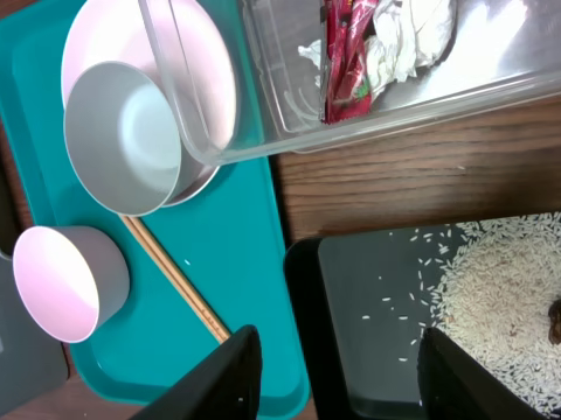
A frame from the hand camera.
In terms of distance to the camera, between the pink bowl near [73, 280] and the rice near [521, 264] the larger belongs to the pink bowl.
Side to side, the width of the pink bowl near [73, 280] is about 120 mm.
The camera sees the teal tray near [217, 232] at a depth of 348 mm.
